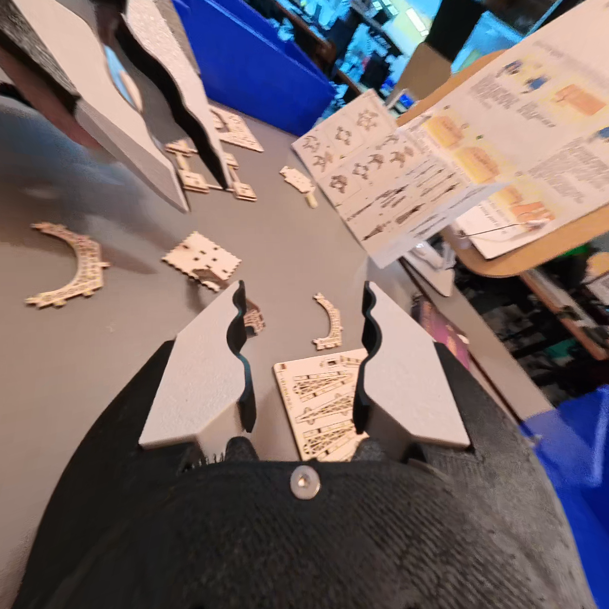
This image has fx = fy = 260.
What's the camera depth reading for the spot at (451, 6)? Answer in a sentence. Along the camera's viewing axis, the spot at (451, 6) is 137.6 centimeters out.
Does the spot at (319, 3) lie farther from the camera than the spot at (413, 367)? Yes.
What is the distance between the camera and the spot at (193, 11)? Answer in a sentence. The camera depth at the spot at (193, 11) is 30.8 centimeters.
